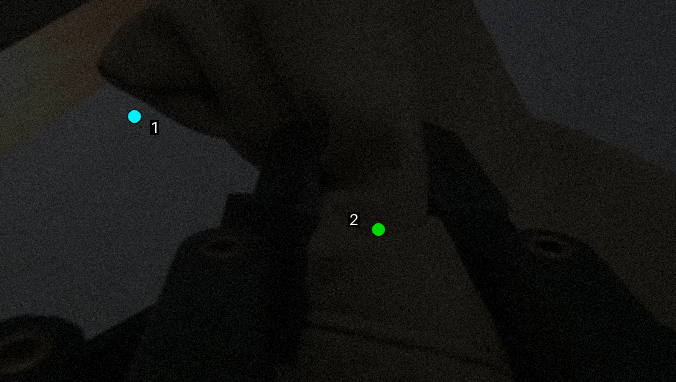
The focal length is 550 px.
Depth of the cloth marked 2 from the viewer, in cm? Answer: 8.5
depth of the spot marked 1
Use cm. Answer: 33.2
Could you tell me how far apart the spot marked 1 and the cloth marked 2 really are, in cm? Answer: 28.5
